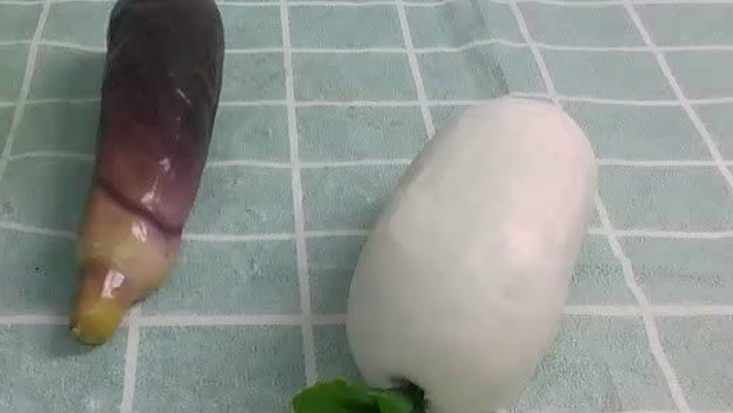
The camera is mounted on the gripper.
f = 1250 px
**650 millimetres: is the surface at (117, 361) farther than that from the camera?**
no

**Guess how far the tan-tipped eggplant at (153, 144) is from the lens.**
36.7 centimetres

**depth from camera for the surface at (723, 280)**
37.8 centimetres

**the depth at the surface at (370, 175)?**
41.3 centimetres

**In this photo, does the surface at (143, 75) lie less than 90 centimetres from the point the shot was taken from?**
yes

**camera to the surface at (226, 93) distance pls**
45.3 centimetres

